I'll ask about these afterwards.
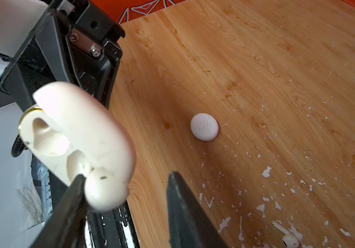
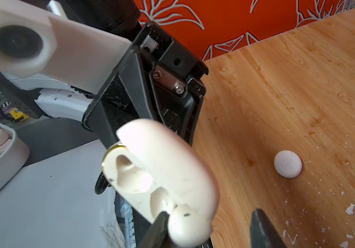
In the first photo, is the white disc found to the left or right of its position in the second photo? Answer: Left
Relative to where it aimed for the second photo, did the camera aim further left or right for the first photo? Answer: Right
